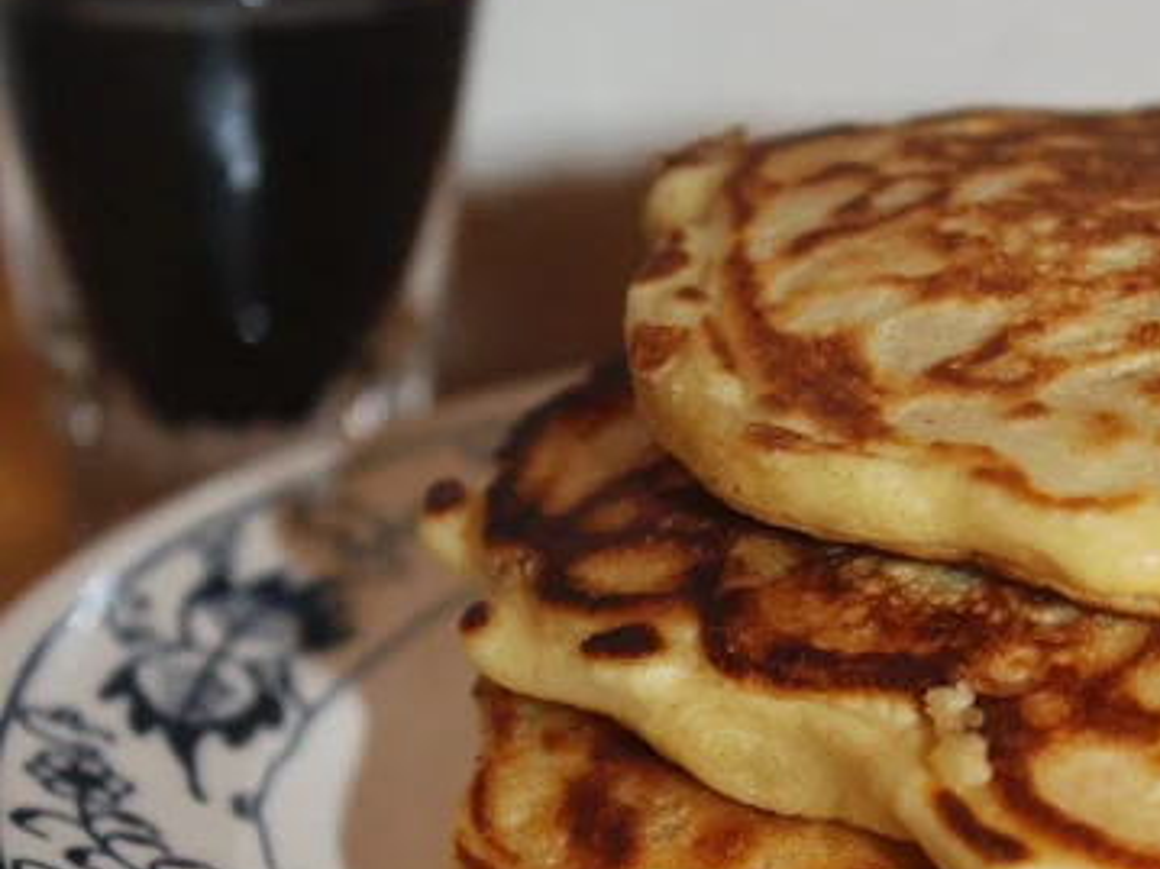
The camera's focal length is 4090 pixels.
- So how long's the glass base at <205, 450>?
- approx. 1.6 inches
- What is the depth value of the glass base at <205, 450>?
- approx. 18.1 inches
